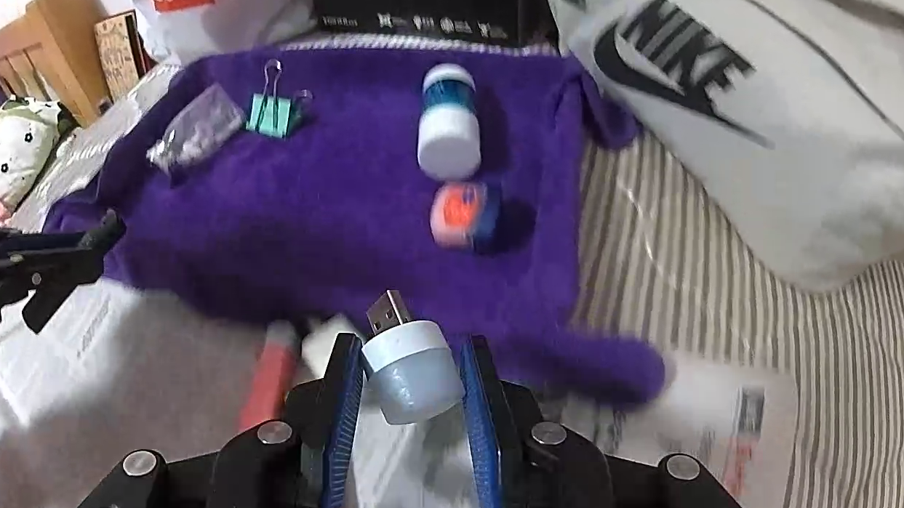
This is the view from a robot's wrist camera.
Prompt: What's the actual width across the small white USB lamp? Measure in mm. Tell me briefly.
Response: 22 millimetres wide.

